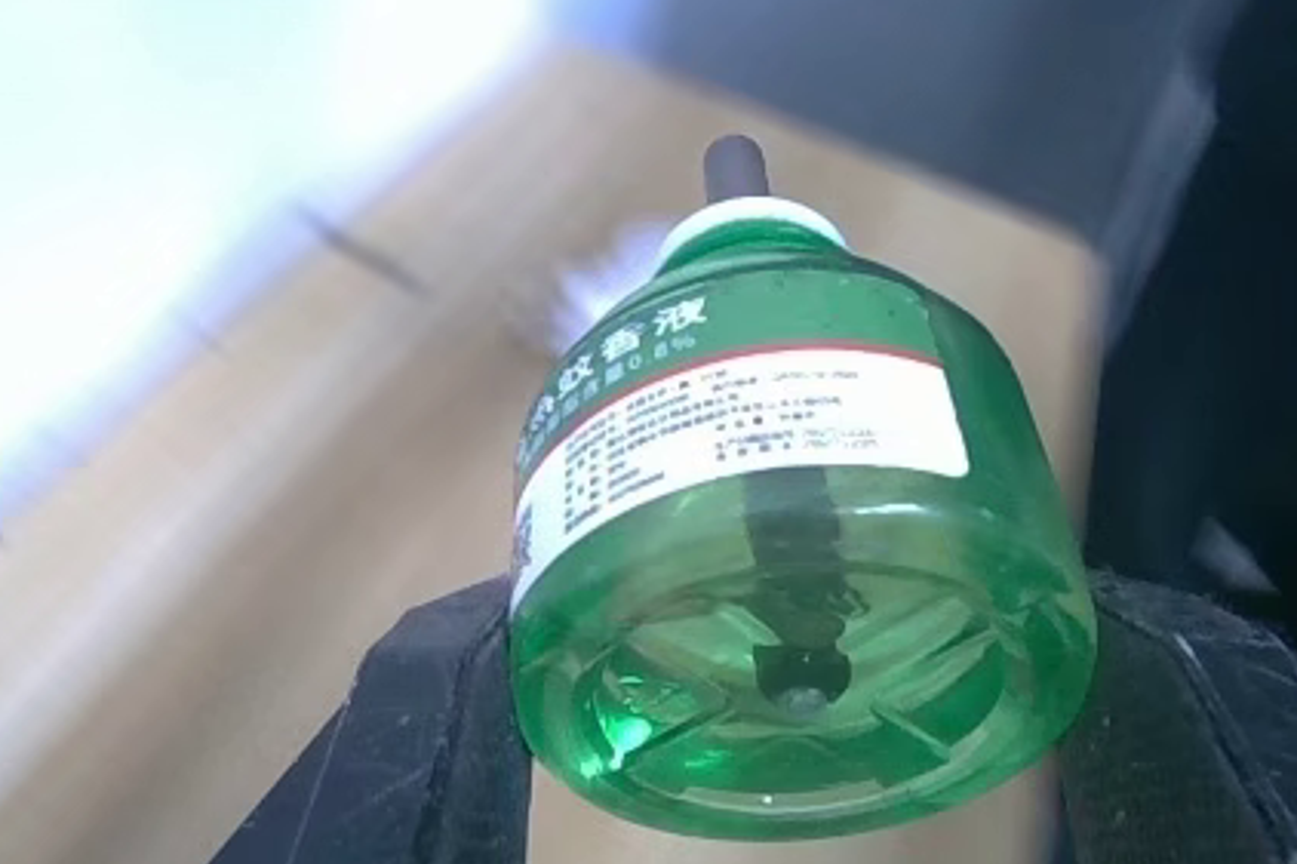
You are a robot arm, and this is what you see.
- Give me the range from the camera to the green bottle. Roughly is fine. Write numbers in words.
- Eight centimetres.
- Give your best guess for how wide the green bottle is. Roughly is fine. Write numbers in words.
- Five centimetres.
